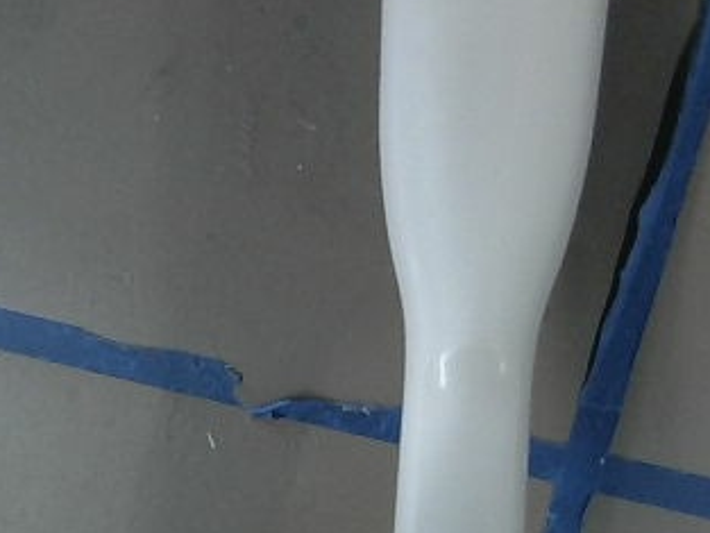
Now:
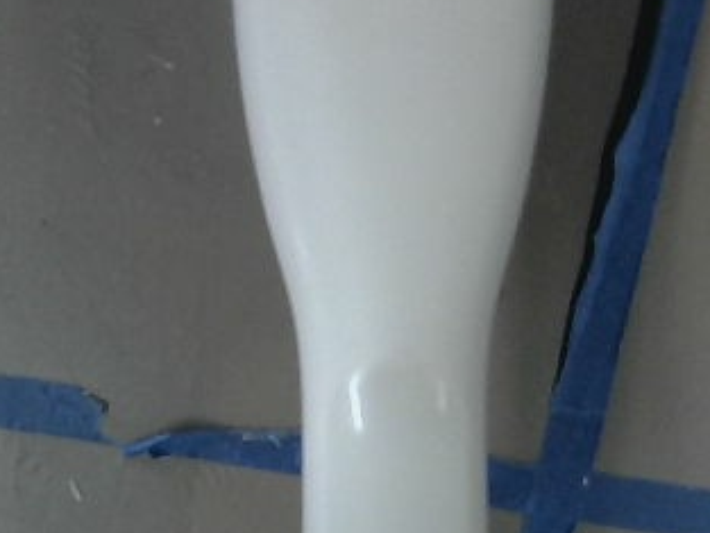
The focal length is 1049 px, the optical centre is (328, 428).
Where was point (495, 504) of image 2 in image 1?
[532, 473]
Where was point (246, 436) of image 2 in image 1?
[344, 407]
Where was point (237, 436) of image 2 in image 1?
[337, 407]
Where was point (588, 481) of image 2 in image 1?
[604, 461]
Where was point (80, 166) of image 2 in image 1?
[239, 197]
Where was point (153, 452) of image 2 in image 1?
[274, 414]
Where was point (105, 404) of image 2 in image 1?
[240, 376]
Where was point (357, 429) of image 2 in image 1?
[443, 394]
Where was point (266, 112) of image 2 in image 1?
[395, 173]
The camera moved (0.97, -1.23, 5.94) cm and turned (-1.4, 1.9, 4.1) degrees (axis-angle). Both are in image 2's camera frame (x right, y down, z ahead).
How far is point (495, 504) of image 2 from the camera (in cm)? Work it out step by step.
Match in image 1: (532, 473)
Lens distortion: small
Without the rotation = (532, 473) rotated by (1.4, -1.9, -4.1) degrees = (498, 434)
Parallax in y = 434 - 504 = -70 px
Pixels from centre = 434 - 428 = 6 px
Depth = (focal length × move down - pixels from centre × move ahead) / parallax = (1049 × (-1.23) - 6 × 5.94) / (-70) = (-1290.27 - 35.64) / (-70) = -1325.91 / (-70) = 18.9 cm
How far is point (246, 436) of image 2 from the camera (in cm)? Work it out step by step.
Match in image 1: (344, 407)
Lens distortion: small
Without the rotation = (344, 407) rotated by (1.4, -1.9, -4.1) degrees = (307, 382)
Parallax in x = 307 - 246 = 61 px
Pixels from centre = 307 - 328 = -21 px
Depth = (focal length × move right - pixels from centre × move ahead) / parallax = (1049 × 0.97 - (-21) × 5.94) / 61 = (1017.53 - (-124.74)) / 61 = 1142.27 / 61 = 18.7 cm
